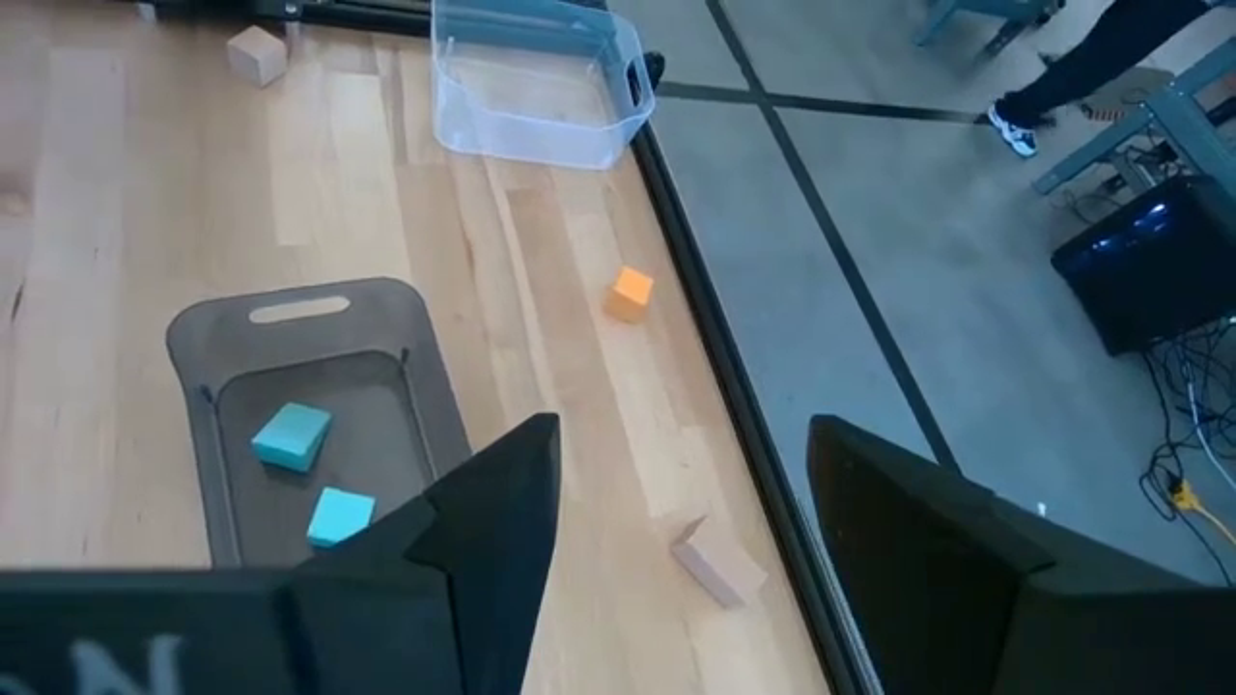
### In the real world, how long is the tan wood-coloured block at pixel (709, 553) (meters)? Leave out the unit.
0.067

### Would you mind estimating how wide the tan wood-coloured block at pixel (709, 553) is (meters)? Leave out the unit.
0.040

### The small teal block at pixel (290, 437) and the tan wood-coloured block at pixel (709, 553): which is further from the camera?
tan wood-coloured block

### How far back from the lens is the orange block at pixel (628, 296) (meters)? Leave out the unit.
0.531

